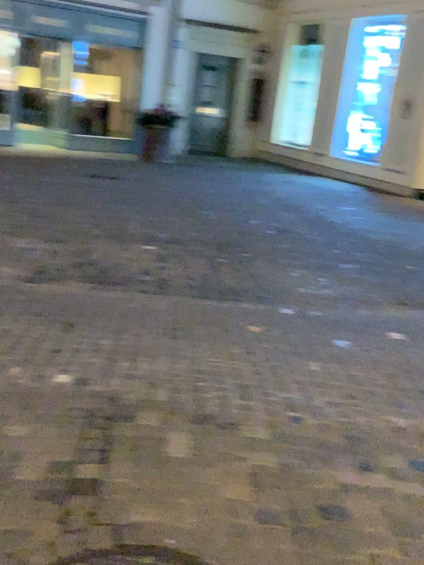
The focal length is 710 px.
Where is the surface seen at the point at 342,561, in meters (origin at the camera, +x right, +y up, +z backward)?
(0.39, -0.84, -2.15)

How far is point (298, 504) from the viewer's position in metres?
2.42

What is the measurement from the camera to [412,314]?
4811 millimetres

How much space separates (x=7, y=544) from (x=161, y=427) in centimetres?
88

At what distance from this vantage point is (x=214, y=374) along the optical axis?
3.43 m

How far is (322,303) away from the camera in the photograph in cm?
486

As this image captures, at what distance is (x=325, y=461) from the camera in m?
2.71

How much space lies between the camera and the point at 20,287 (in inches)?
179

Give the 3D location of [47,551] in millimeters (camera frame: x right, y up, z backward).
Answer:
(-478, -783, -2075)

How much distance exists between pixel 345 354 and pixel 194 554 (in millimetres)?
1973

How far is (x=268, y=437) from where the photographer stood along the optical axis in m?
2.85

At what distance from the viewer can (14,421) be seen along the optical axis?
2.77 meters

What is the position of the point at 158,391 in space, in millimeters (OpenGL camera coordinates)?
(-241, -486, -3184)

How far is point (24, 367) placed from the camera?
328 cm
